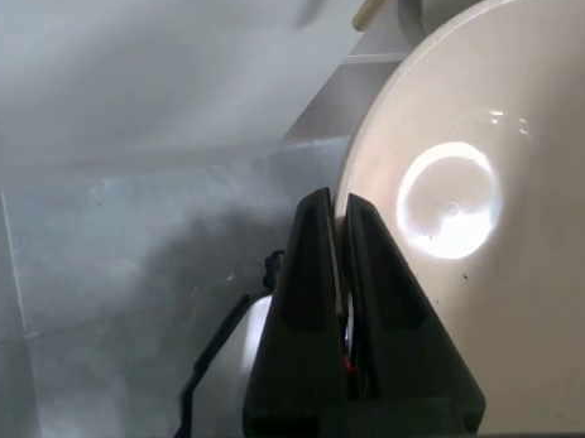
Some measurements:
measured depth of pixel (x=454, y=213): 17.0cm
depth reading for pixel (x=111, y=226): 72.0cm
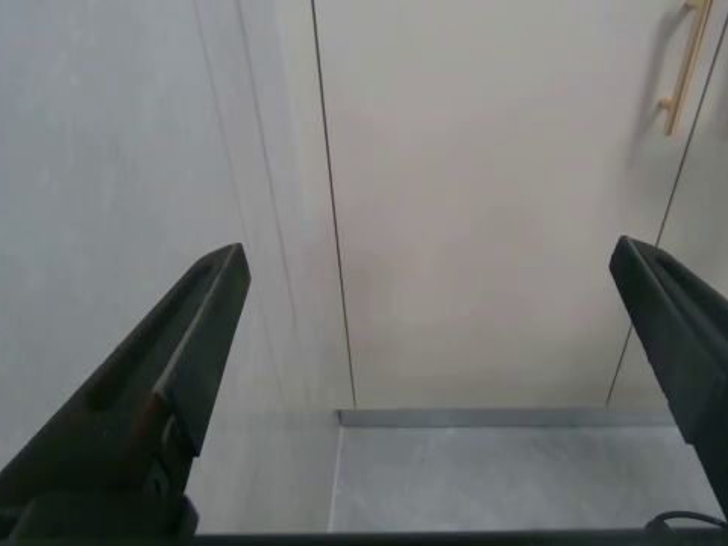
measured depth of pixel (x=608, y=363): 73.3cm
depth reading for pixel (x=651, y=184): 55.9cm
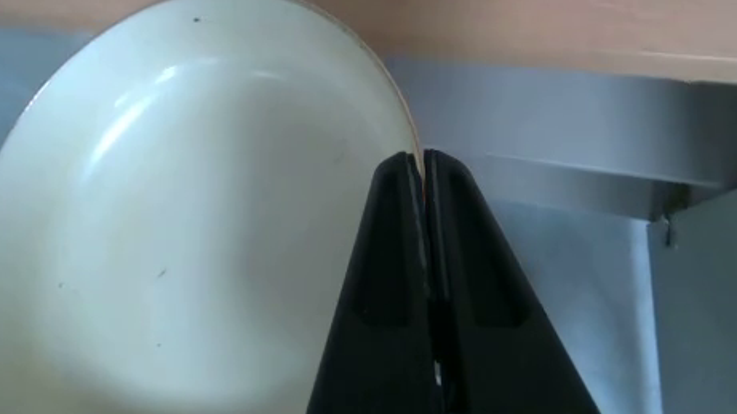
measured depth of pixel (x=589, y=141): 49.9cm
depth reading for pixel (x=627, y=366): 84.0cm
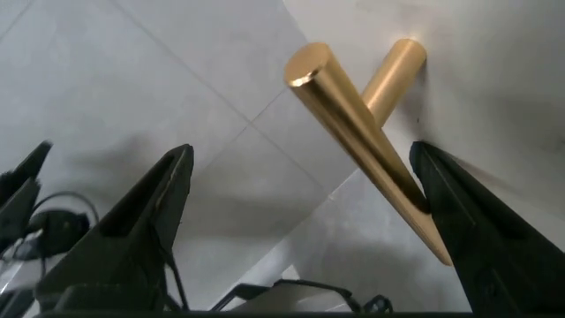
measured depth of pixel (x=17, y=98): 50.7cm
depth reading for pixel (x=119, y=20): 48.3cm
